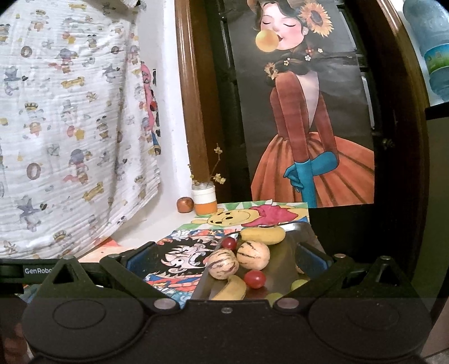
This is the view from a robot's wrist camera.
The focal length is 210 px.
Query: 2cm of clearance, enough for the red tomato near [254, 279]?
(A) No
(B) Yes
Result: A
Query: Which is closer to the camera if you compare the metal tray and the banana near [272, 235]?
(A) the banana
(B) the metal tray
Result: B
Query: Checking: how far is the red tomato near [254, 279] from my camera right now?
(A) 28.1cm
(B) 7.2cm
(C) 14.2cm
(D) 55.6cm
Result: A
